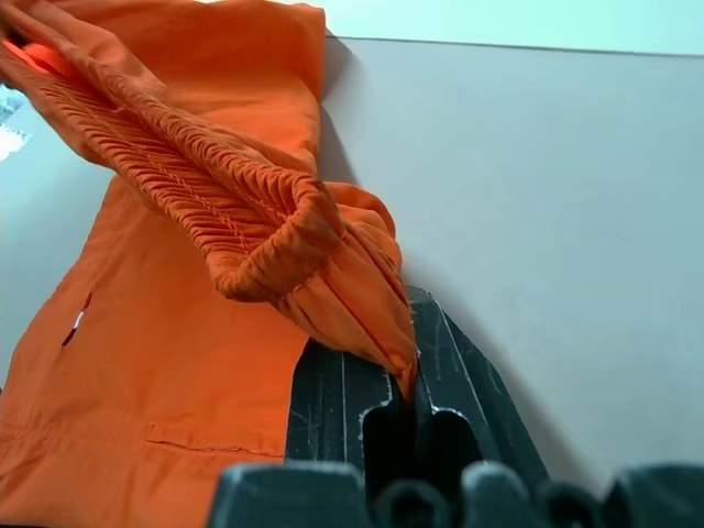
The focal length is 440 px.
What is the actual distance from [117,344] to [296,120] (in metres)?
0.13

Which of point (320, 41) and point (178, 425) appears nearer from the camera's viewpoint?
point (178, 425)

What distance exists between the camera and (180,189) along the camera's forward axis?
0.278ft

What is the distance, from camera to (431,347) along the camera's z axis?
64mm

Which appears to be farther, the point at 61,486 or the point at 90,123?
the point at 61,486

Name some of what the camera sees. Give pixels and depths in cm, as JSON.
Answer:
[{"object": "pleated elastic", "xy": [276, 235], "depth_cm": 6.3}]

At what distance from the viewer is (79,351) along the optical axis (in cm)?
20.6

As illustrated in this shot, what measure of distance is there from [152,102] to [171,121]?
0.76 inches

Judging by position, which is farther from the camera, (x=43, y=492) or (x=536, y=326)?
(x=43, y=492)

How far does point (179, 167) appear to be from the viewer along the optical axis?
9.1 cm

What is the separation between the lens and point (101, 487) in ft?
0.51

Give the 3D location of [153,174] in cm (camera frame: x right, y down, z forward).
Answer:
(-4.0, -1.8, 9.1)

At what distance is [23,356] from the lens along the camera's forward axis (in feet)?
0.76

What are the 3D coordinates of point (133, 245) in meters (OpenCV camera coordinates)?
(-0.115, -0.009, 0.234)

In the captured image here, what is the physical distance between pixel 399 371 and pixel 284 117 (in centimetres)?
16.1

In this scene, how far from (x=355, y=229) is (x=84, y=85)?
132 millimetres

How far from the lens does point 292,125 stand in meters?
0.19

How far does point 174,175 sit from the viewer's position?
89 millimetres
